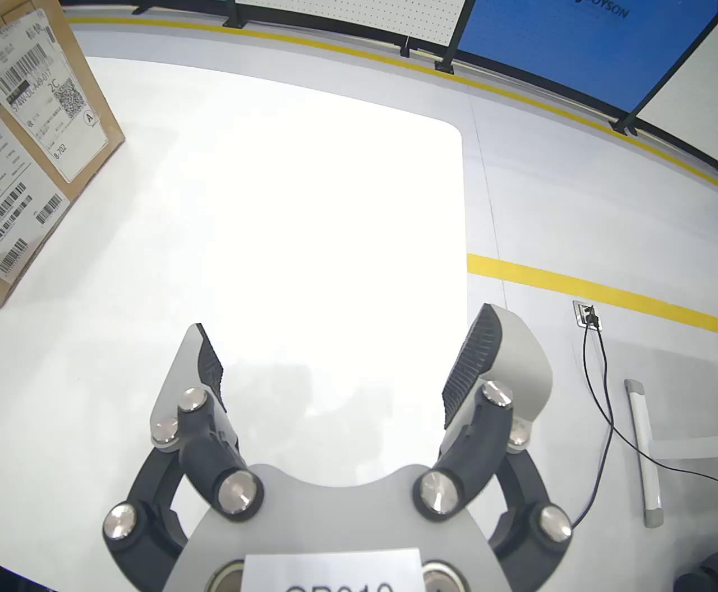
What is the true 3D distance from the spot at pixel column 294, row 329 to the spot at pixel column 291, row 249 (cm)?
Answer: approximately 8.2cm
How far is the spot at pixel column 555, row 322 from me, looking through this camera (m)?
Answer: approximately 1.032m
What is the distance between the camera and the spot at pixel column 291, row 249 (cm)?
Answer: approximately 26.8cm
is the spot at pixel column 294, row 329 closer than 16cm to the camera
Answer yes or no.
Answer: no
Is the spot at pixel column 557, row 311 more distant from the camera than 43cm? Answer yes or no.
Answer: yes
